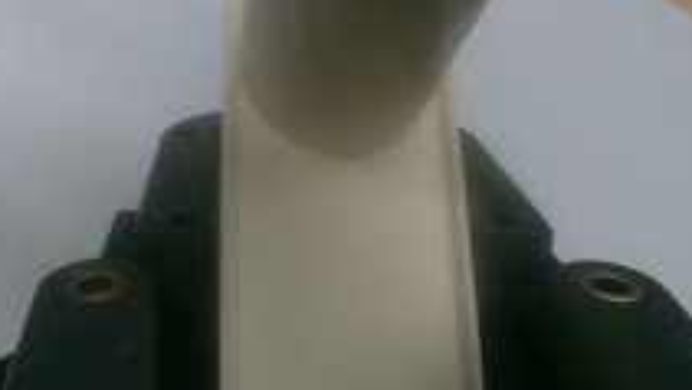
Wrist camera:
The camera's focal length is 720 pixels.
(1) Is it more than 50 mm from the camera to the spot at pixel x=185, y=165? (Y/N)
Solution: Y
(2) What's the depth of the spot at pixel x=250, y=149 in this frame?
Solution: 86 mm
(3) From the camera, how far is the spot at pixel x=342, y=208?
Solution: 84 mm
